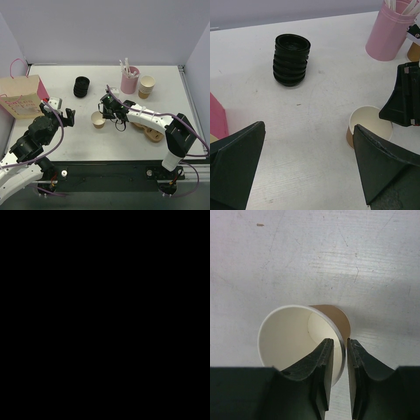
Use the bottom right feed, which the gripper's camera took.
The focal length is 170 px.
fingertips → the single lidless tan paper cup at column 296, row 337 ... 8.1 cm
